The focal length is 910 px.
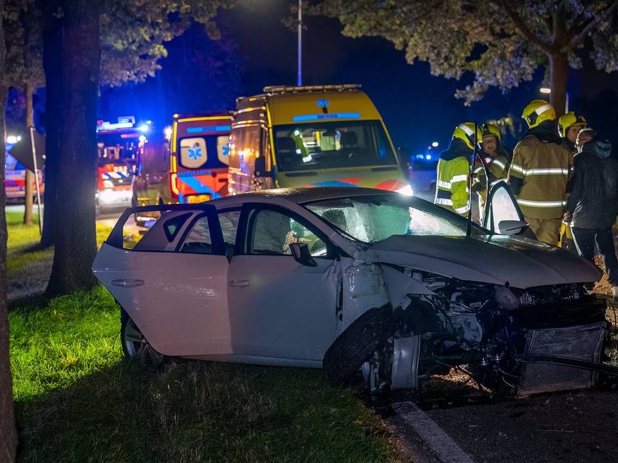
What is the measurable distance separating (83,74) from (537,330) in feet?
26.5

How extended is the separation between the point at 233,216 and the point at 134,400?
190 cm

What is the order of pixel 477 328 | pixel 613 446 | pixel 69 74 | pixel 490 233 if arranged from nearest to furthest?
pixel 613 446 < pixel 477 328 < pixel 490 233 < pixel 69 74

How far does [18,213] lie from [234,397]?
2628 centimetres

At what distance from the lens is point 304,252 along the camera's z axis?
605 centimetres

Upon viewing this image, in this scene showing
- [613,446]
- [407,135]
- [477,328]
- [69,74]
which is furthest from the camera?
[407,135]

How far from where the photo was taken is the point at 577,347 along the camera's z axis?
218 inches

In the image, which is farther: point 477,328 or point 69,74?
point 69,74

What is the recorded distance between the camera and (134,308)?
6856 mm

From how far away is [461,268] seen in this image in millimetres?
5491

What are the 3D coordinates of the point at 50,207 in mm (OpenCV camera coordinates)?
(-4917, -460, 17397)

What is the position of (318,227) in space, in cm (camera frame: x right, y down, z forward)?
(7, -2, 622)

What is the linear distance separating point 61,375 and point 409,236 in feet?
10.2

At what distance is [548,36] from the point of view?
18911mm

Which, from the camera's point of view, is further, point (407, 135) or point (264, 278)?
point (407, 135)

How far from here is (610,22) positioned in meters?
17.0

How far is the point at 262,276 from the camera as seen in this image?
248 inches

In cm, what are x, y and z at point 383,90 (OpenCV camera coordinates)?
(468, -877, 5639)

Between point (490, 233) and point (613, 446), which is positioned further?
point (490, 233)

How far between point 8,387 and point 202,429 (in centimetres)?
137

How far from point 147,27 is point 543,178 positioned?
16540 mm

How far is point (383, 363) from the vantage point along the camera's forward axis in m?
5.79

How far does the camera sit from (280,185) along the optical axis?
12336mm
